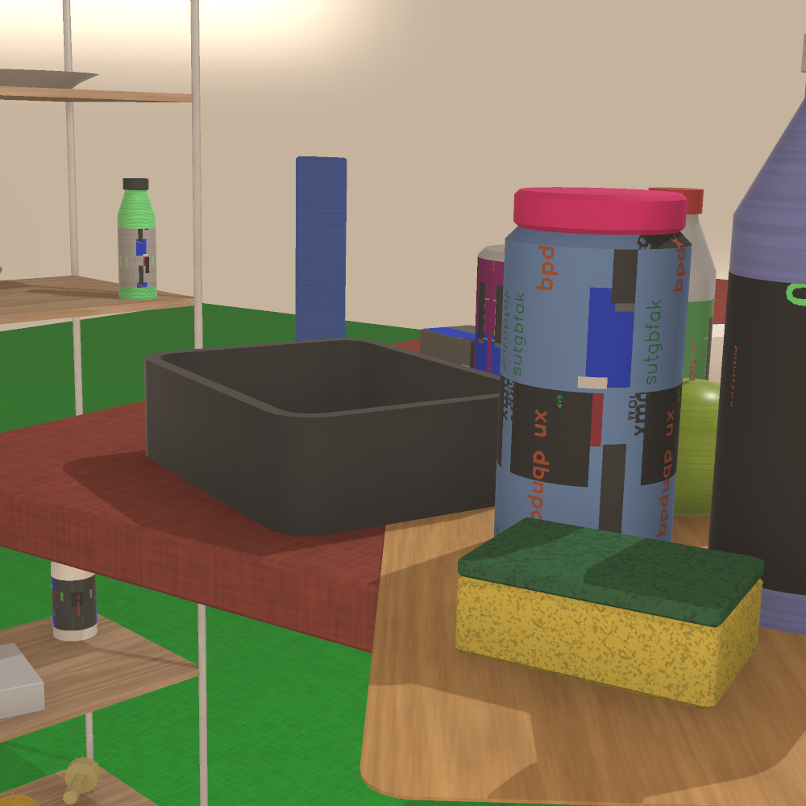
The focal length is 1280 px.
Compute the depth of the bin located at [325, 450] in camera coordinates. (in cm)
~56.0cm
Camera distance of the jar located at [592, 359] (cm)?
~49.8cm
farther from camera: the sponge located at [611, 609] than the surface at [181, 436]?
no
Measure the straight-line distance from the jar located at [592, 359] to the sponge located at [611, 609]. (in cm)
~12.0cm
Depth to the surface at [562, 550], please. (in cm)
~44.7cm
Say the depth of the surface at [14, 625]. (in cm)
~244.5cm
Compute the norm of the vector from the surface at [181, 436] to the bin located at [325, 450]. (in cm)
~11.8cm
